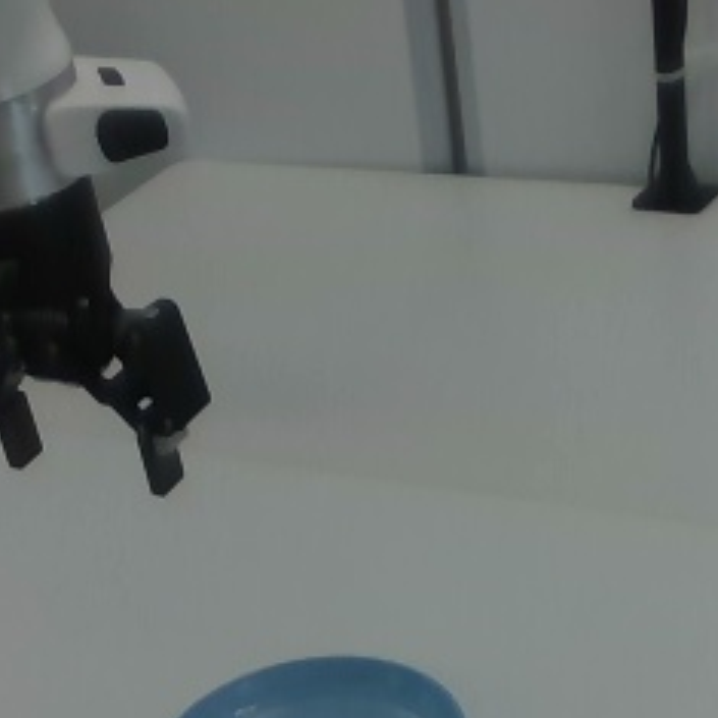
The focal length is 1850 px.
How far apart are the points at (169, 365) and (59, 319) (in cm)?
5.9
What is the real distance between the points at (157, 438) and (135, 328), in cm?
6.8
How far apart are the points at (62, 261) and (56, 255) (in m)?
0.005
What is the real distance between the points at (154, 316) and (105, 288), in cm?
3.1
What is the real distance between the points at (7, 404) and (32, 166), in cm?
17.1
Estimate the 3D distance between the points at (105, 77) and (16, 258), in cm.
9.2
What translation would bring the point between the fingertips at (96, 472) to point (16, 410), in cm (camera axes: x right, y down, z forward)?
-4.2, -3.2, 0.3
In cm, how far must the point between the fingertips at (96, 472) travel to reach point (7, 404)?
5.7
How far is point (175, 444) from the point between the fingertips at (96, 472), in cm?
6.2
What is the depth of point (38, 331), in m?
0.91
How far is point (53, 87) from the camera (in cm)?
82.1
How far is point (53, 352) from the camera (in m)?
0.90
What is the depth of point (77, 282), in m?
0.87
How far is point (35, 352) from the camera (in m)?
0.92
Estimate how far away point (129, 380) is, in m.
0.91
